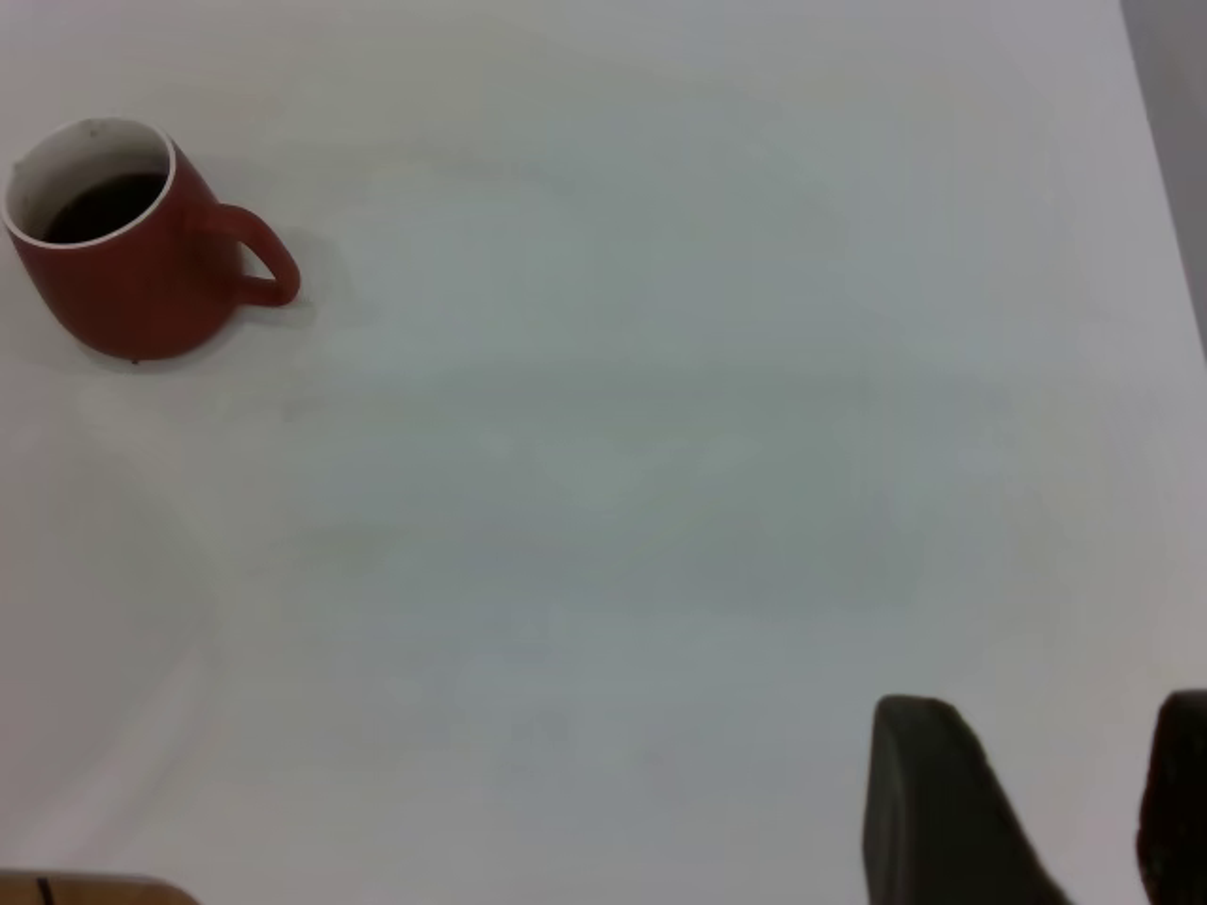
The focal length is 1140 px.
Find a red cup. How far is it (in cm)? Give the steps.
Pixel: (132, 283)
Edges: (62, 324), (204, 181)
Size in the image = sqrt((204 - 62)^2 + (324 - 181)^2) = 202 px
Physical size: about 9.5 cm
Distance = focal length * physical size / size in the image = 1140 * 9.5 / 202 = 53.6 cm
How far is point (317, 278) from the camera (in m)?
0.589
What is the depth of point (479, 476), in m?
0.533
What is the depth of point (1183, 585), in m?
0.499
